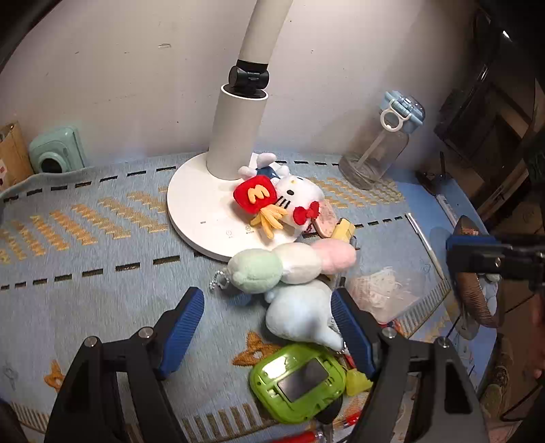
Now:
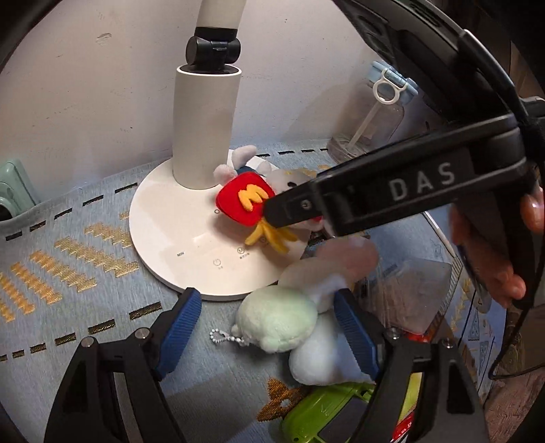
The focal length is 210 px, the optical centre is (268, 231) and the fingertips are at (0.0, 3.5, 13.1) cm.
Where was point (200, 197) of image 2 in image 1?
[225, 185]
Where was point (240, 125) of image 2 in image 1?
[266, 134]
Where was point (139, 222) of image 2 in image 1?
[175, 196]
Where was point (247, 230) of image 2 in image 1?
[251, 216]
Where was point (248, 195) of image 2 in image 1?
[254, 192]
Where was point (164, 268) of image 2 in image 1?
[188, 230]
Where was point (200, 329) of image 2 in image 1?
[205, 280]
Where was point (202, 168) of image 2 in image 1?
[229, 164]
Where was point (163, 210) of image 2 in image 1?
[195, 190]
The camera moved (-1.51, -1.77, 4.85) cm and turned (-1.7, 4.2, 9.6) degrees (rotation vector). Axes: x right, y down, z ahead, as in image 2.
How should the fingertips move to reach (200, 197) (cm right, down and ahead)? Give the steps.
In image 1: (225, 185)
Lens distortion: small
With the camera's turn undone = (225, 185) rotated by (1.7, -4.2, -9.6) degrees = (201, 187)
Disparity in y = 187 - 197 = -10 px
Pixels from centre = 187 - 231 = -44 px
Depth = (focal length × move down - pixels from centre × move ahead) / disparity = (210 × (-1.77) - (-44) × 4.85) / (-10) = (-371.7 - (-213.4)) / (-10) = -158.3 / (-10) = 15.8 cm
Right of the camera ≈ -5.4 cm
Down from the camera ≈ -2.7 cm
Offset = (right, down, depth) - fingertips = (-5.4, -2.7, 15.8) - (0.0, 3.5, 13.1) = (-5.4, -6.2, 2.7) cm
Between the fingers? no
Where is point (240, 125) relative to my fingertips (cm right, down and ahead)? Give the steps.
In image 1: (266, 134)
Lens distortion: too large to triangulate
Estimated depth ≈ 22.5 cm
Right of the camera ≈ -3.3 cm
Down from the camera ≈ -12.6 cm
Offset = (right, down, depth) - fingertips = (-3.3, -12.6, 22.5) - (0.0, 3.5, 13.1) = (-3.3, -16.1, 9.4) cm
Between the fingers? no
